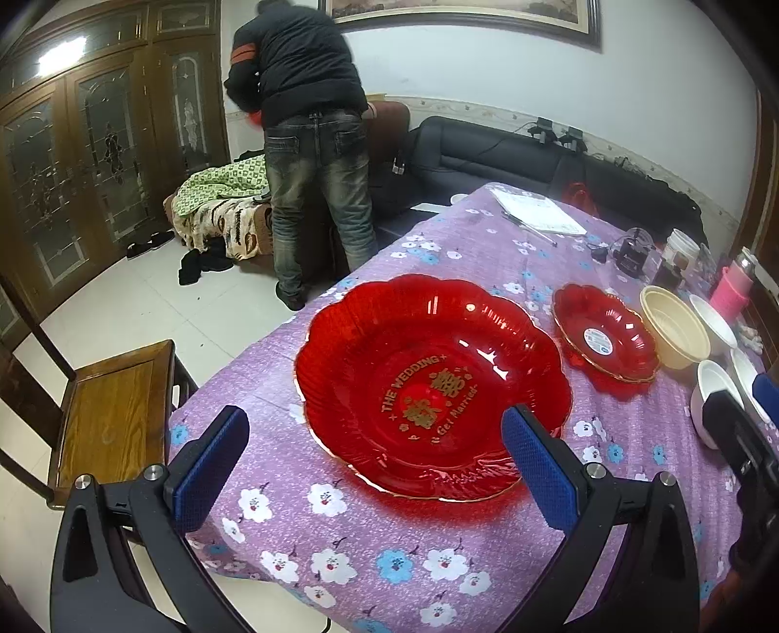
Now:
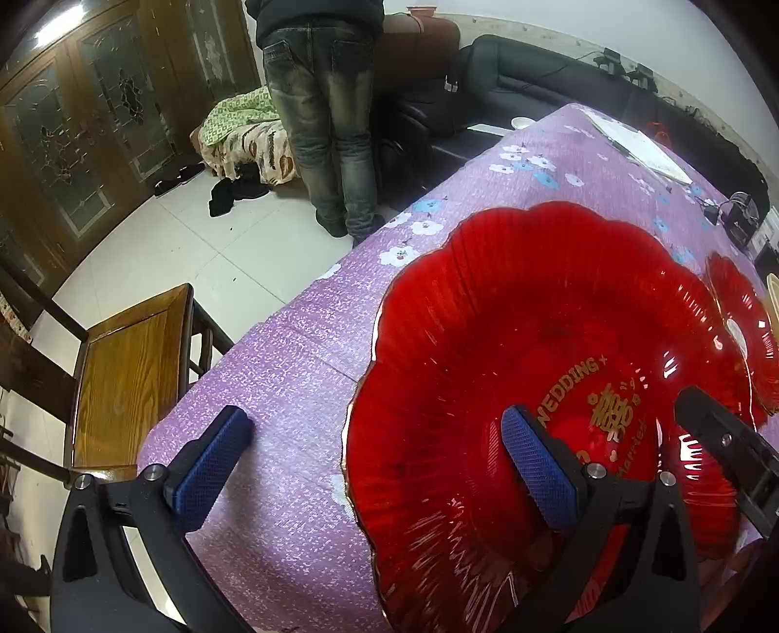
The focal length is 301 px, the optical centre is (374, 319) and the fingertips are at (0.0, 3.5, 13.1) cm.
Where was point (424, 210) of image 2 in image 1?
[344, 285]
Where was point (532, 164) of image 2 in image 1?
[422, 248]
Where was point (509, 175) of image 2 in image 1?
[402, 259]
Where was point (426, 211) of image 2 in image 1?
[345, 286]
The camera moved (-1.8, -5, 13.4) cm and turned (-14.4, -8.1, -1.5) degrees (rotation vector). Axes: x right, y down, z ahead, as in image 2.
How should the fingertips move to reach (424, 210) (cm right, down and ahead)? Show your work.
In image 1: (344, 285)
Lens distortion: too large to triangulate
Estimated depth ~ 18.3 cm
Right of the camera ~ 3.2 cm
Down from the camera ~ -7.0 cm
Offset = (right, down, depth) - fingertips = (3.2, -7.0, 18.3) - (0.0, 3.5, 13.1) = (3.2, -10.5, 5.2) cm
If I closed now, would that point be between the fingertips? no
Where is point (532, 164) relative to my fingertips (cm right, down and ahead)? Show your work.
In image 1: (422, 248)
Lens distortion: too large to triangulate
Estimated depth ~ 21.5 cm
Right of the camera ~ 14.1 cm
Down from the camera ~ -13.8 cm
Offset = (right, down, depth) - fingertips = (14.1, -13.8, 21.5) - (0.0, 3.5, 13.1) = (14.1, -17.3, 8.4) cm
If I closed now, would that point be between the fingertips? no
